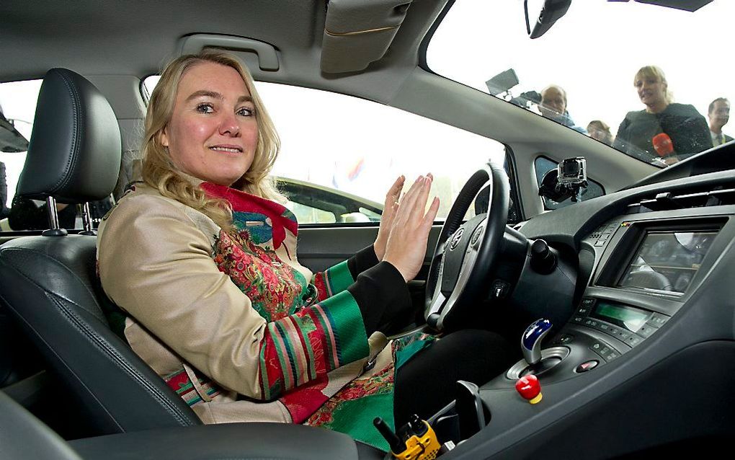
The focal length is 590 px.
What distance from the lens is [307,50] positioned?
2.07 meters

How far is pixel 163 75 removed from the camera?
4.84 ft

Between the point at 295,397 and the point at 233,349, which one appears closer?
the point at 233,349

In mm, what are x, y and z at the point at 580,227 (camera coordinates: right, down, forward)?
(504, -6, 1400)

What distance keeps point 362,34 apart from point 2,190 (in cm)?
161

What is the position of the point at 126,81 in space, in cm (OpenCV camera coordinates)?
(-89, -55, 218)

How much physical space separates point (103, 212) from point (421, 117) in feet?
4.12

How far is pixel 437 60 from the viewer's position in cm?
211

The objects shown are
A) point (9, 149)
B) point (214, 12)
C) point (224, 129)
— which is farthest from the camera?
point (9, 149)

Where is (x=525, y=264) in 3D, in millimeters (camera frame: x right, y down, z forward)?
(373, 83, 1396)

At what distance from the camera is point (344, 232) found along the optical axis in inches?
95.1

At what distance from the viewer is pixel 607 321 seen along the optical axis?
1.09 metres

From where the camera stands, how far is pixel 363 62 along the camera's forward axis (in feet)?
6.70

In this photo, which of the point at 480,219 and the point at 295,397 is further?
the point at 480,219

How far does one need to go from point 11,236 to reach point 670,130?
2.43 metres

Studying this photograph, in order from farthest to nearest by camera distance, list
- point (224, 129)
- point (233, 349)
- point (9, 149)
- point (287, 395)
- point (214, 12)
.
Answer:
point (9, 149)
point (214, 12)
point (224, 129)
point (287, 395)
point (233, 349)

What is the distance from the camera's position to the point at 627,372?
3.06 feet

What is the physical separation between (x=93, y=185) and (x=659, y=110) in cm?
164

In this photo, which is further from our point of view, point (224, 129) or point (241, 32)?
point (241, 32)

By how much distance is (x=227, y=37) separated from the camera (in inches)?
80.7

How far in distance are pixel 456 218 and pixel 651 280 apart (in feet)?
2.36

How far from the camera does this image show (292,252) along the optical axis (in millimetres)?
1639
